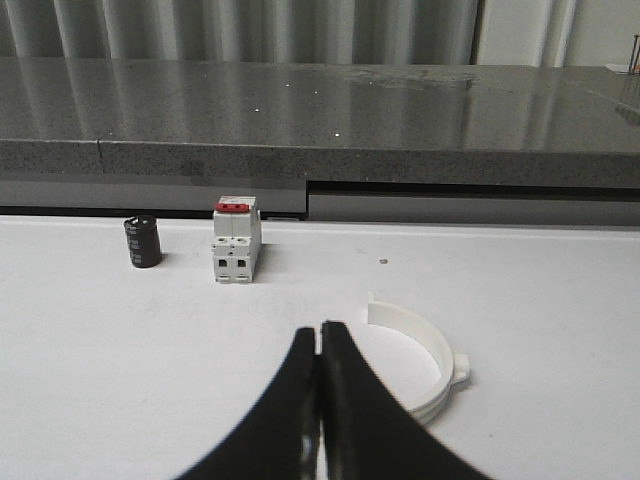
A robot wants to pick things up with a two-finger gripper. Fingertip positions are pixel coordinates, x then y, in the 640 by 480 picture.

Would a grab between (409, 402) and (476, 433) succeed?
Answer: No

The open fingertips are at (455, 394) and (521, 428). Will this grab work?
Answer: No

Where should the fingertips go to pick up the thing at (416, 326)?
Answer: [[415, 357], [458, 350]]

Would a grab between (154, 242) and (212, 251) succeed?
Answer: No

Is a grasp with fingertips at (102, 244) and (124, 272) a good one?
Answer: No

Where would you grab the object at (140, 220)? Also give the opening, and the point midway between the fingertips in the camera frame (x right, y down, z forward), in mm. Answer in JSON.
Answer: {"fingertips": [[107, 254], [179, 243]], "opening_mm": 68, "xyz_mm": [-173, 20, 497]}

